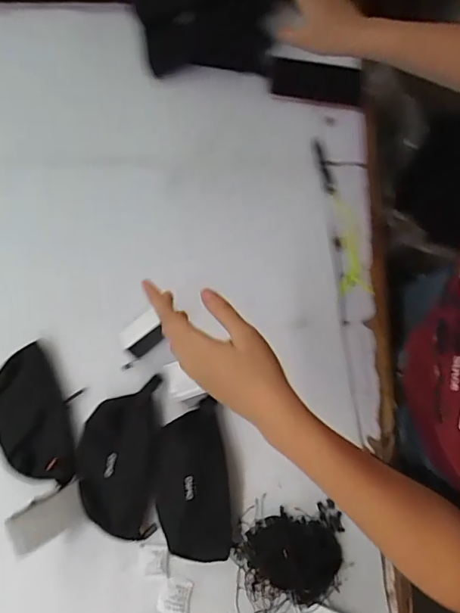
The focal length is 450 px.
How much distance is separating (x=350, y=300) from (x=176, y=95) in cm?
47.4

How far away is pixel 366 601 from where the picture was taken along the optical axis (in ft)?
1.885

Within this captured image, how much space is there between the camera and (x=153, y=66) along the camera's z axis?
74.0 centimetres

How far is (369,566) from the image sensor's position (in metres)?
0.587

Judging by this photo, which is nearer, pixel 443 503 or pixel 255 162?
pixel 443 503

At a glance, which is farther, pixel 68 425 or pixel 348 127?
pixel 348 127

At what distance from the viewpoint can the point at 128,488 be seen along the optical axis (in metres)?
0.581

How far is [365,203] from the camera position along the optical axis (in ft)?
2.404

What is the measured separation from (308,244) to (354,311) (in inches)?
7.00

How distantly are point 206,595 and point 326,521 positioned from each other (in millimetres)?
183

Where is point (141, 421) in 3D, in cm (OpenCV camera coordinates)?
(-12.3, 15.9, 61.9)

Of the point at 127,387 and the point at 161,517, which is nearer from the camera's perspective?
the point at 161,517

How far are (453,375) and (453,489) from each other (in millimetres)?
317

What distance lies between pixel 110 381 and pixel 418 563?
448 mm

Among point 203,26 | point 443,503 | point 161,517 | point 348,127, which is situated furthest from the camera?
point 348,127

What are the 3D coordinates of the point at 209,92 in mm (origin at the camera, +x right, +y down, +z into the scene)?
(-37, -383, 800)

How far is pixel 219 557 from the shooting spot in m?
0.580

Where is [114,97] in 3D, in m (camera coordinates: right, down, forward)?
(-0.202, -0.367, 0.782)

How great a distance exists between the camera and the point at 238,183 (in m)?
0.751

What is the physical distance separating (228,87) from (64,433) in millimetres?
637

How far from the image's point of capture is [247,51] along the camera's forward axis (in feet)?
2.549

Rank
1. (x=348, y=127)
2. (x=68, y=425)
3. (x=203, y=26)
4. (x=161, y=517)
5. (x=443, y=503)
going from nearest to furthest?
(x=443, y=503)
(x=161, y=517)
(x=68, y=425)
(x=203, y=26)
(x=348, y=127)

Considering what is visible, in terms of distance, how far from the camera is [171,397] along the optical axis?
0.640 metres
